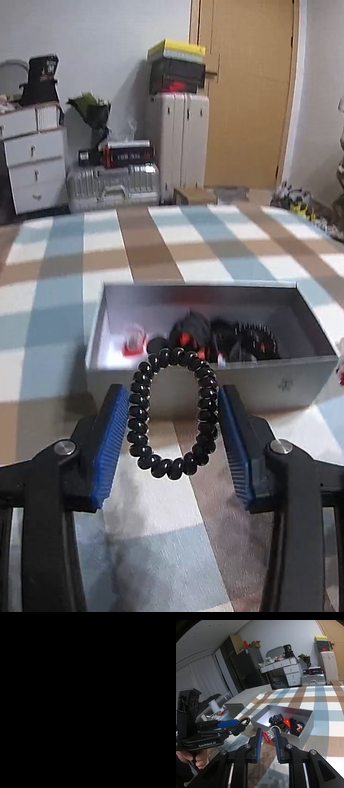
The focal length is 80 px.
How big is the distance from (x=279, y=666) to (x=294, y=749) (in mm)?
1797

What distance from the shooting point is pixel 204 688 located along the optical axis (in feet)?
8.463

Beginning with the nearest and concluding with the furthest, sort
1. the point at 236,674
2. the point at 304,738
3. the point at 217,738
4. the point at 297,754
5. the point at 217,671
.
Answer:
1. the point at 297,754
2. the point at 217,738
3. the point at 304,738
4. the point at 236,674
5. the point at 217,671

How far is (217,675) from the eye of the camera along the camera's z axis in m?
2.949

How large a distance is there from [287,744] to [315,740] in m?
0.151

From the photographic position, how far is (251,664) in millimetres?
1954

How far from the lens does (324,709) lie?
0.755ft

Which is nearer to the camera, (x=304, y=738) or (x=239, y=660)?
(x=304, y=738)

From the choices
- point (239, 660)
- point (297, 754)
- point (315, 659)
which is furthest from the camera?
point (239, 660)

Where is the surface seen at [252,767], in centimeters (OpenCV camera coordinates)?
(-2.6, 16.8, 16.2)

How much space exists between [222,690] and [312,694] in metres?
3.418

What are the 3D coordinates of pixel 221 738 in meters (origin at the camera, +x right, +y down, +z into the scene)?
(-0.068, 0.056, 0.117)

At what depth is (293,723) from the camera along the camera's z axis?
8.77 inches

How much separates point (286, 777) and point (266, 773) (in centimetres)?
4.9

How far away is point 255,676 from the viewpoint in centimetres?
211.5

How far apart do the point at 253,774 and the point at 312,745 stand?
16.9cm

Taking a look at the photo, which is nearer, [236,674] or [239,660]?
[239,660]

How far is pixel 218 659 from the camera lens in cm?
259.4

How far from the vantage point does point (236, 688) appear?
116.73 inches

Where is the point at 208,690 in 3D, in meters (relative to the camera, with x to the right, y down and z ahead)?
(-2.066, -0.560, 2.718)

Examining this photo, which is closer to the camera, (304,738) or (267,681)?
(304,738)

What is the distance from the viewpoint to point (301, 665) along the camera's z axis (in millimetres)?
1605

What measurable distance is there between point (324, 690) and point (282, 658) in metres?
1.548
